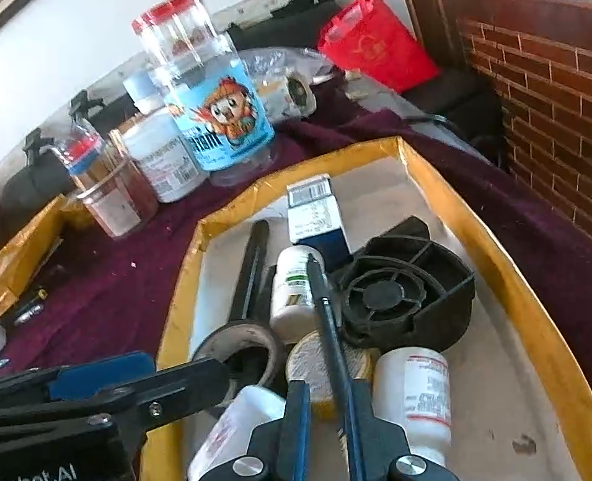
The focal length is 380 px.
As far as I can tell, the point at (332, 288) is 19.5 centimetres from the camera.
When the point at (591, 304) and the point at (365, 139) are compared by camera distance, the farther is the point at (365, 139).
Of the point at (127, 366) and the point at (448, 140), the more distant from the viewpoint is the point at (448, 140).
In the depth comparison of the point at (43, 217) and the point at (154, 473), the closer one is the point at (154, 473).
A string stretched from the point at (448, 140) to the point at (591, 304) would measure 22.8 centimetres.
Taking depth into account, the point at (127, 366) and the point at (332, 288) are 11.4 centimetres apart.
